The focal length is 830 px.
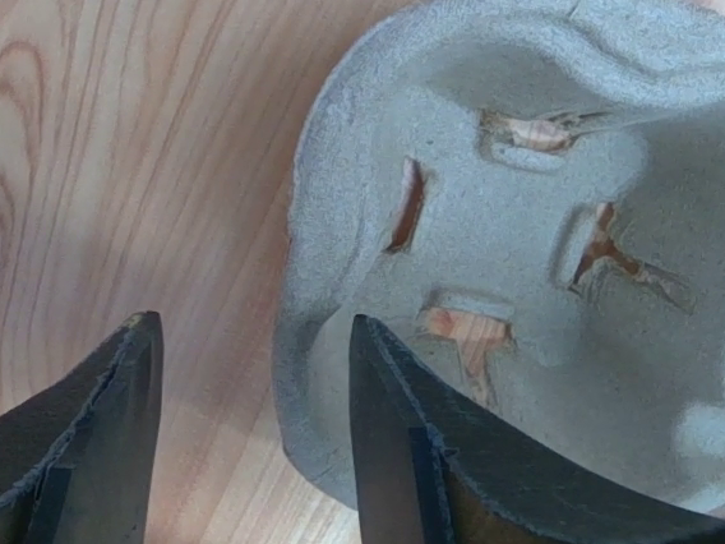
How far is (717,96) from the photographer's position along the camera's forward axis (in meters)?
0.15

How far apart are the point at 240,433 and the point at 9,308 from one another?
6.3 centimetres

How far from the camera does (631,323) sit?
18.9 centimetres

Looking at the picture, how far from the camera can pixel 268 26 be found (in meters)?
0.17

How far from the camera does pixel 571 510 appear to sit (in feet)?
0.24

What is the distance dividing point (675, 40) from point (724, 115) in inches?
0.80

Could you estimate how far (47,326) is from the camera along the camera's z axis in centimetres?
18.8

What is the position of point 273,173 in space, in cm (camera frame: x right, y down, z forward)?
(-2.0, -2.2, 18.4)

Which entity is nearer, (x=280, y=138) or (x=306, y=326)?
(x=306, y=326)

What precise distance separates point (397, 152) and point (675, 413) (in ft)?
0.25

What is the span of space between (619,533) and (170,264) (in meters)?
0.14

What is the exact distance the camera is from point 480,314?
0.659 ft

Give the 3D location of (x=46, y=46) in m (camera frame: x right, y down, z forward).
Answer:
(-0.067, -0.048, 0.168)

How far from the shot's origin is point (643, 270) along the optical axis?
18.7 centimetres

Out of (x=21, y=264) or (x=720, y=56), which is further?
(x=21, y=264)

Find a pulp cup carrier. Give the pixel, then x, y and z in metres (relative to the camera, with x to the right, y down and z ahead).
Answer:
[585, 230], at (0.050, -0.010, 0.197)

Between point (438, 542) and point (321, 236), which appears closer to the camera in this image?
point (438, 542)

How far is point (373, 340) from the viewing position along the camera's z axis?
5.24 inches
